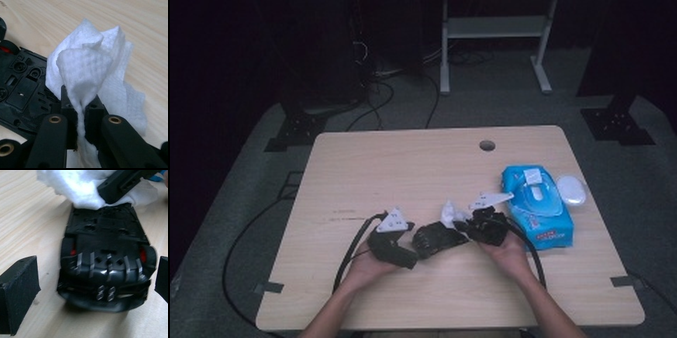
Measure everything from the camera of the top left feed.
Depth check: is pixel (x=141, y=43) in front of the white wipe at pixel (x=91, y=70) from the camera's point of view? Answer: No
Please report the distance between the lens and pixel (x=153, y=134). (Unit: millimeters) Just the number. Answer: 132
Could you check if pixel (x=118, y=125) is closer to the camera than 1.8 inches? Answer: No
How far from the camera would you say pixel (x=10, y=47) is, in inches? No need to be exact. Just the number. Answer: 6
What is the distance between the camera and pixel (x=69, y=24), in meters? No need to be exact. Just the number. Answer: 0.21
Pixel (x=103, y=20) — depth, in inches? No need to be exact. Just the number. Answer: 9
